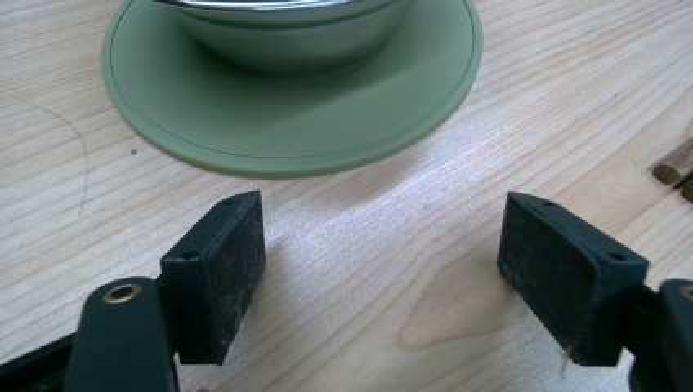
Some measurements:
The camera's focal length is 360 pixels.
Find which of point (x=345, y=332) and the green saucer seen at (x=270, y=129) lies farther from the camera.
My answer is the green saucer seen at (x=270, y=129).
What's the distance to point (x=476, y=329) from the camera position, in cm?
Approximately 9.5 centimeters.
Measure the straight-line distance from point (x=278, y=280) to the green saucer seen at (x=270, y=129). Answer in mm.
Best guess: 53 millimeters.
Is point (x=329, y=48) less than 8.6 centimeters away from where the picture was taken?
no
